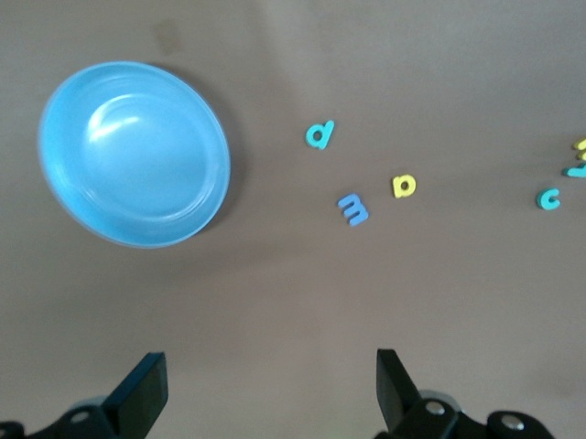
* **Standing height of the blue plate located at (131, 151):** 3 centimeters
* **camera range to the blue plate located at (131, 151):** 39 centimeters
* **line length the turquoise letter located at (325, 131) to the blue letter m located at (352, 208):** 10 centimeters
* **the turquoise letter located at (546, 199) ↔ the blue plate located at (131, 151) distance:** 48 centimeters
